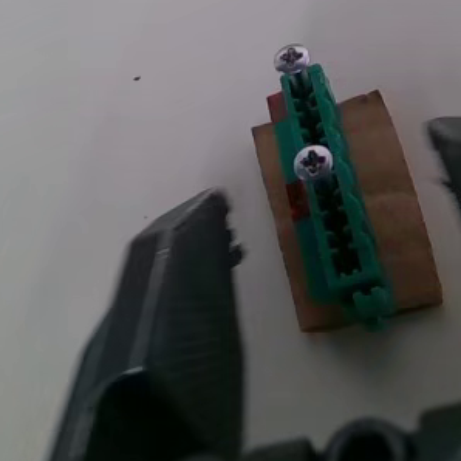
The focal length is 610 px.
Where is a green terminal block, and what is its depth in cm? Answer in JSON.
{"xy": [347, 276], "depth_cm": 8.7}
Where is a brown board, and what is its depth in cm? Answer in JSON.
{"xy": [381, 170], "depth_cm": 10.3}
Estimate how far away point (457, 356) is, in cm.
9.5
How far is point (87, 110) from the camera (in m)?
0.141
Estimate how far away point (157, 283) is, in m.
0.080
